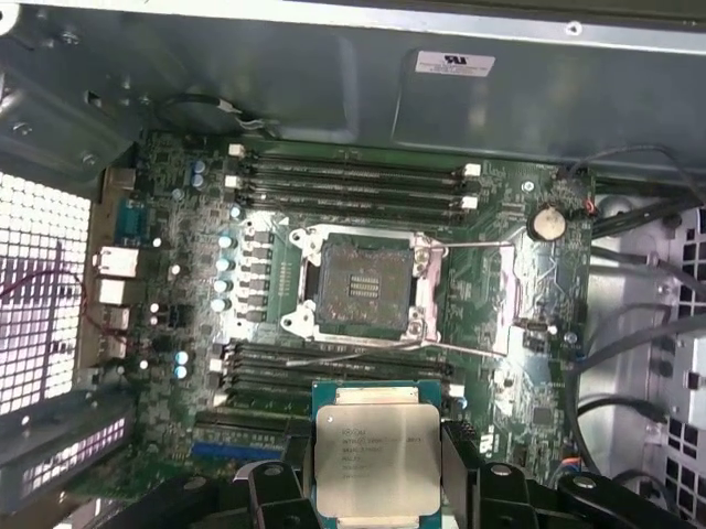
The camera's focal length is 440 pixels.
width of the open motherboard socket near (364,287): 3 inches
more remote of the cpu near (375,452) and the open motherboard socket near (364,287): the open motherboard socket
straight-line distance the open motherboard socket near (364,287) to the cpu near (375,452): 6 inches
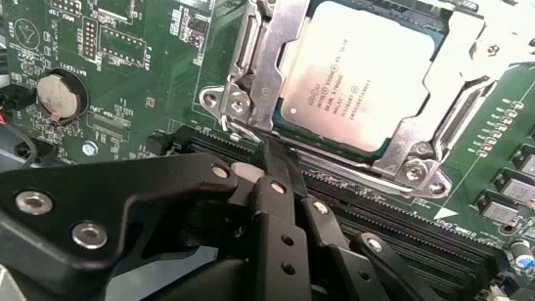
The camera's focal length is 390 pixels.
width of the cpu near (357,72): 2 inches
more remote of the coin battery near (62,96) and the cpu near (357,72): the coin battery
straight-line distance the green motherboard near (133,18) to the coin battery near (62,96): 2 inches
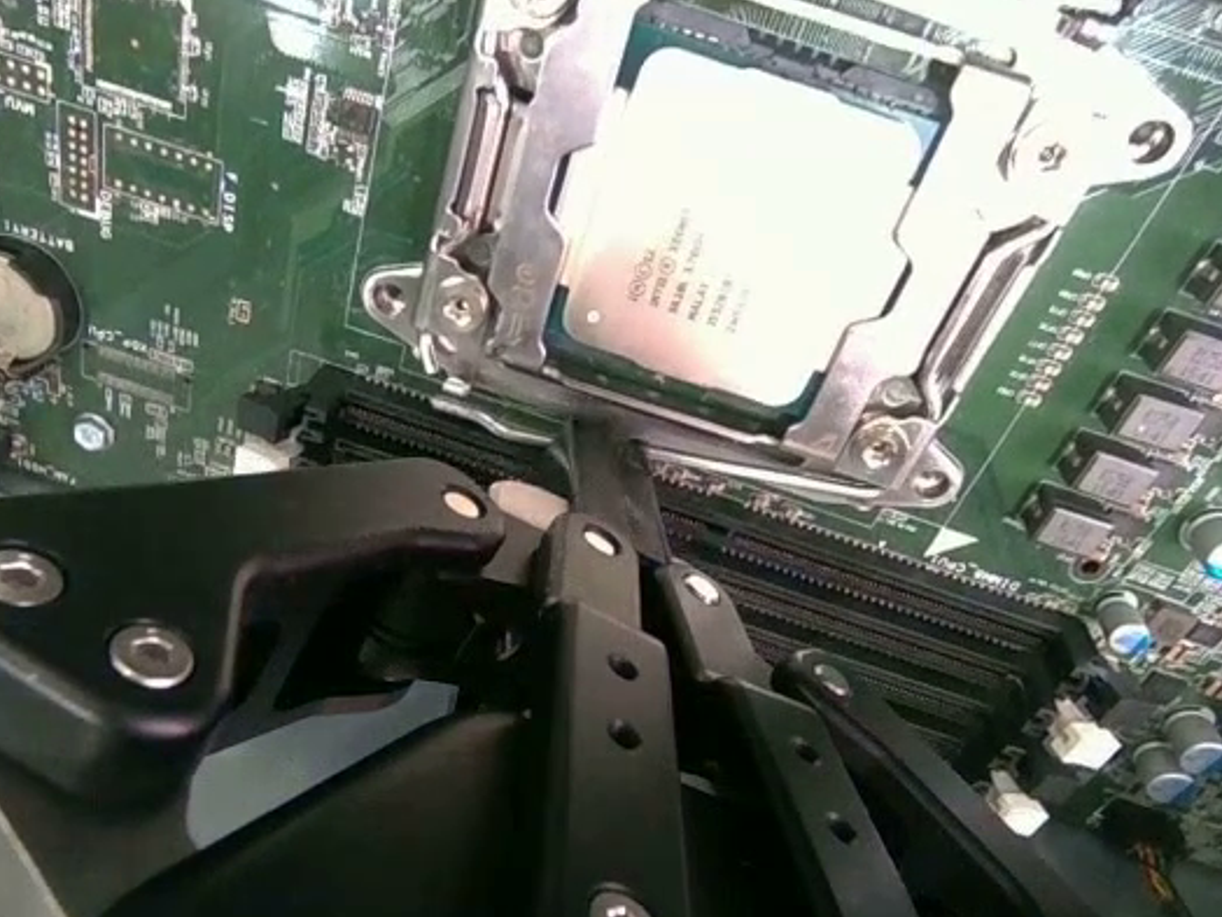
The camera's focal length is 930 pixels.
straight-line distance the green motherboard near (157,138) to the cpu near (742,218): 4 inches
